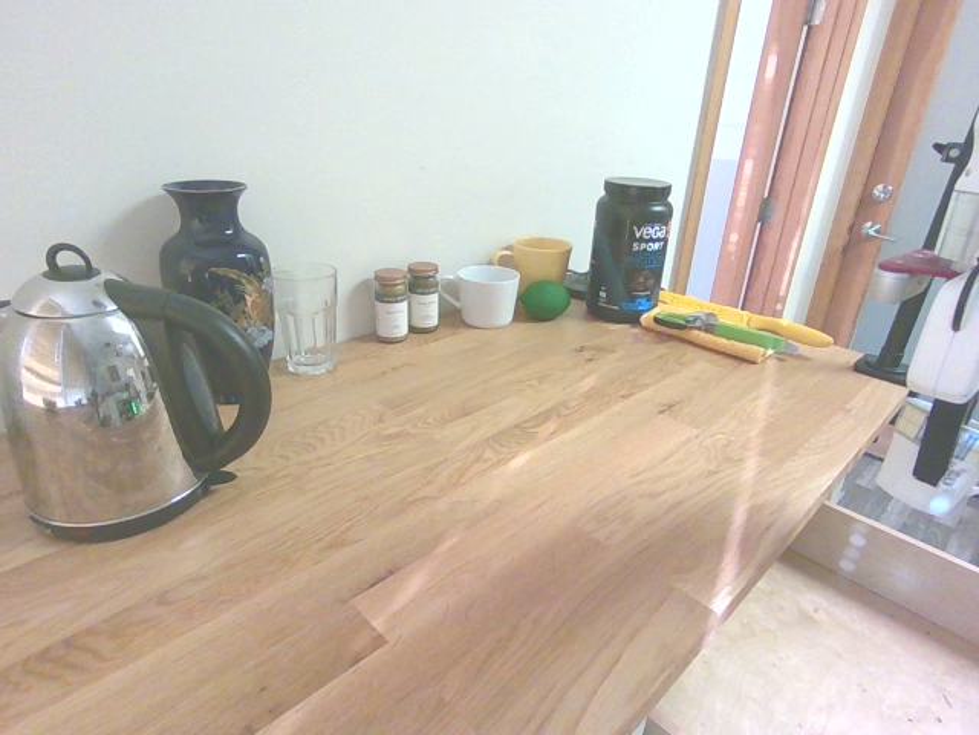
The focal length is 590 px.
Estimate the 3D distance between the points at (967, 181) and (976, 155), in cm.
1.7
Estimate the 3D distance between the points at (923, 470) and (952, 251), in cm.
18.1
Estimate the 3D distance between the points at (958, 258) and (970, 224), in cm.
2.3
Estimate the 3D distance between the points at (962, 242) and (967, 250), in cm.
0.6
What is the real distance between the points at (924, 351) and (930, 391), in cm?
2.7
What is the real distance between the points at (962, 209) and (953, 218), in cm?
0.9
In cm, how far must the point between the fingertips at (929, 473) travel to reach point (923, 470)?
1.0
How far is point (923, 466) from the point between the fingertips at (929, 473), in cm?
1.3
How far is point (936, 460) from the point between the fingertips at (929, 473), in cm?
2.1
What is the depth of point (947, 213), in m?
0.42
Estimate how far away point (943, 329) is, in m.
0.37
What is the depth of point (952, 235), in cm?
40.9
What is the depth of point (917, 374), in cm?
38.6
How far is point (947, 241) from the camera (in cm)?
41.4
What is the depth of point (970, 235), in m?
0.40
